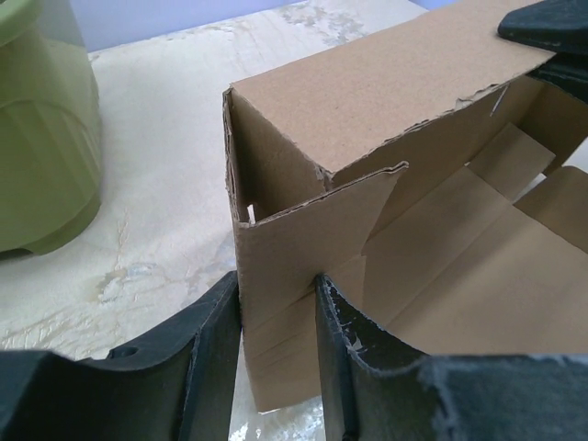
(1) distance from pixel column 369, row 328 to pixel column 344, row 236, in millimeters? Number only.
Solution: 49
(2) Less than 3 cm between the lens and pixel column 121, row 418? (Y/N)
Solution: N
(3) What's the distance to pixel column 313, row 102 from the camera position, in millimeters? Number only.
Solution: 124
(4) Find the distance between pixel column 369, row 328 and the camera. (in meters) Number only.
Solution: 0.090
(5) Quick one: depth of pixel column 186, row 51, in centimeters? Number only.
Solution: 48.9
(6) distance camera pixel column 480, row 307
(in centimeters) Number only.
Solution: 27.8
